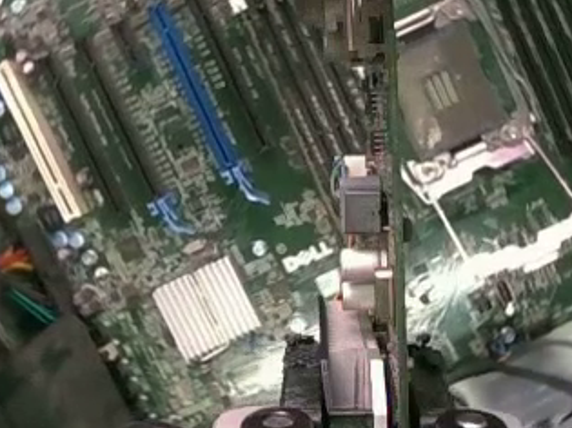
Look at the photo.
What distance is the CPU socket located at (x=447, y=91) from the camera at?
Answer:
The camera is 36.3 centimetres from the CPU socket located at (x=447, y=91).
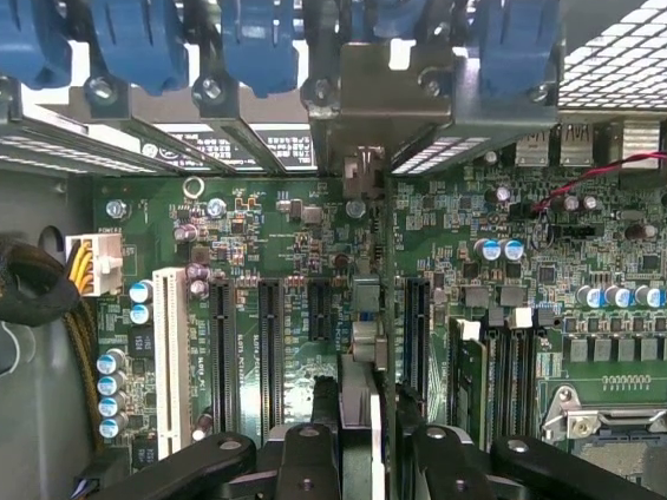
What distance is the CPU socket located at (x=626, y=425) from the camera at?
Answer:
The camera is 20.2 centimetres from the CPU socket located at (x=626, y=425).
